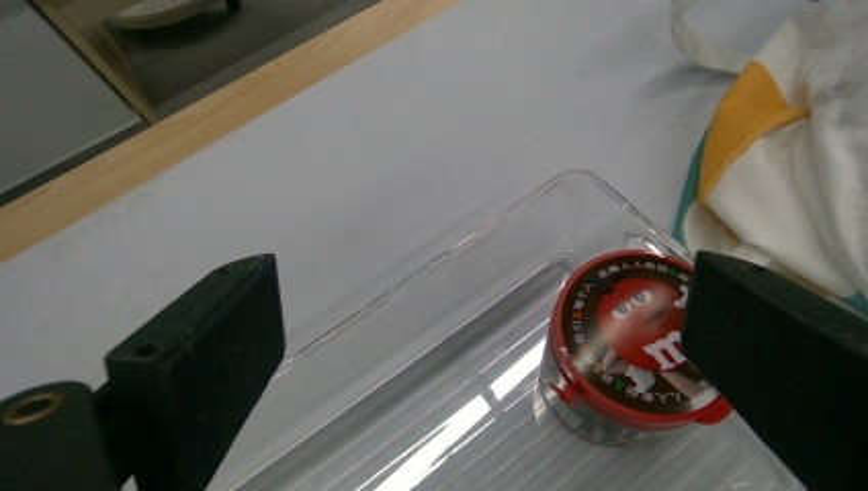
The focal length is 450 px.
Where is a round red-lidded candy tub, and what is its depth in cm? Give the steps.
Pixel: (631, 344)
Endpoints: (595, 258), (645, 431)
Size in the image = √((645 − 595)² + (431 − 258)²) = 180 px
Actual size ≈ 6.3 cm
Distance from the camera = focal length × actual size ÷ size in the image = 450 × 6.3 ÷ 180 = 15.8 cm
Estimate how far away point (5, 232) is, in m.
0.371
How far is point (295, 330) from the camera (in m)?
0.265
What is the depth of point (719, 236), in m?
0.236
